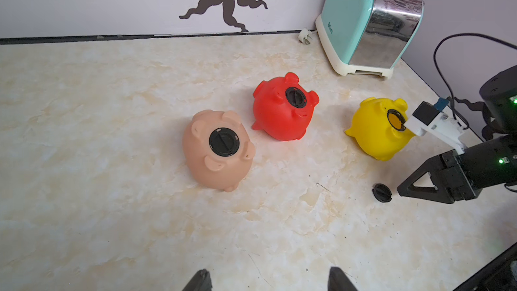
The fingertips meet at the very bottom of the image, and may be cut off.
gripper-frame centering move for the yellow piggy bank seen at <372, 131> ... 8 inches right; 3 inches down
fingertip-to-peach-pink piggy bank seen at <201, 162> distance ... 9 inches
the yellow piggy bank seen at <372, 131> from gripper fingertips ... 16 inches
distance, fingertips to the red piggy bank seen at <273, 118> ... 12 inches
